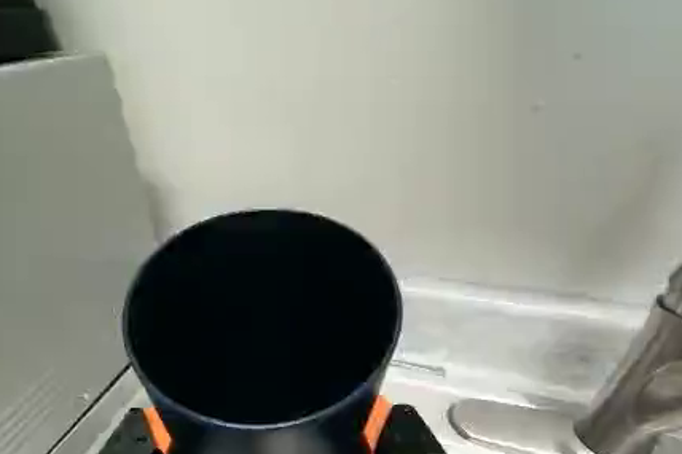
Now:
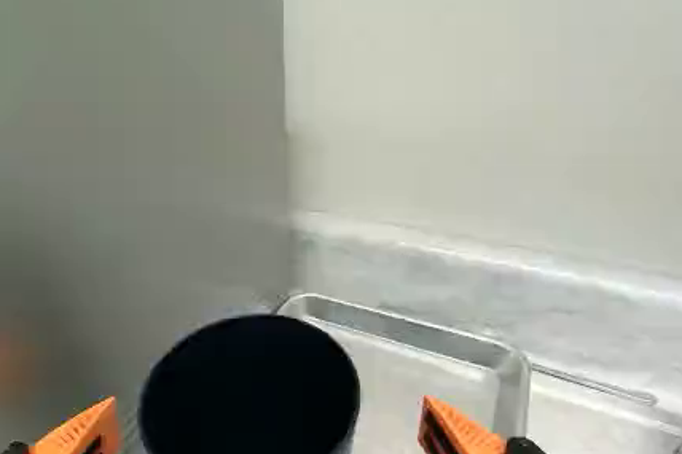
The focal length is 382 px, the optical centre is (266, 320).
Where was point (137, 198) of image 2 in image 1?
[1, 256]
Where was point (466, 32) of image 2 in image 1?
[264, 114]
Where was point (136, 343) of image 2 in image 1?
[14, 362]
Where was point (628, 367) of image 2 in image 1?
[426, 348]
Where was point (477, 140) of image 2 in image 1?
[290, 189]
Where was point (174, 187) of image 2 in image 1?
[34, 244]
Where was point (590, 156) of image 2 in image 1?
[364, 197]
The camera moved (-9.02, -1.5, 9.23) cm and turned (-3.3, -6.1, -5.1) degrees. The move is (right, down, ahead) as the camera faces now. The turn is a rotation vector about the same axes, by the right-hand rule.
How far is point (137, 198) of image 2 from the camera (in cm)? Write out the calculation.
Match in image 1: (1, 256)
Lens distortion: small
With the camera's turn undone = (1, 256) rotated by (3.3, 6.1, 5.1) degrees = (62, 217)
Disparity in x = 62 - 137 = -75 px
Pixels from centre = 62 - 266 = -204 px
Depth = (focal length × move right - pixels from centre × move ahead) / disparity = (382 × (-9.02) - (-204) × 9.23) / (-75) = (-3445.64 - (-1882.92)) / (-75) = -1562.72 / (-75) = 20.8 cm
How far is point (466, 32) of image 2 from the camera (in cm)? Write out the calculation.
Match in image 1: (264, 114)
Lens distortion: small
With the camera's turn undone = (264, 114) rotated by (3.3, 6.1, 5.1) degrees = (326, 85)
Disparity in x = 326 - 466 = -140 px
Pixels from centre = 326 - 266 = 60 px
Depth = (focal length × move right - pixels from centre × move ahead) / disparity = (382 × (-9.02) - 60 × 9.23) / (-140) = (-3445.64 - 553.8) / (-140) = -3999.44 / (-140) = 28.6 cm
